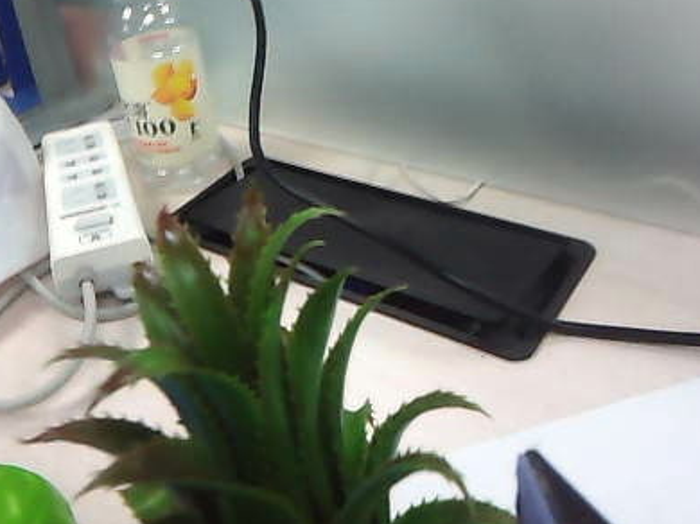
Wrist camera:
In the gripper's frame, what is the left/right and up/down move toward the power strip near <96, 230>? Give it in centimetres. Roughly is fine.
Left by 11 centimetres; down by 22 centimetres.
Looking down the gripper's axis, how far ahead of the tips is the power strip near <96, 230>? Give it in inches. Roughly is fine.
13 inches.
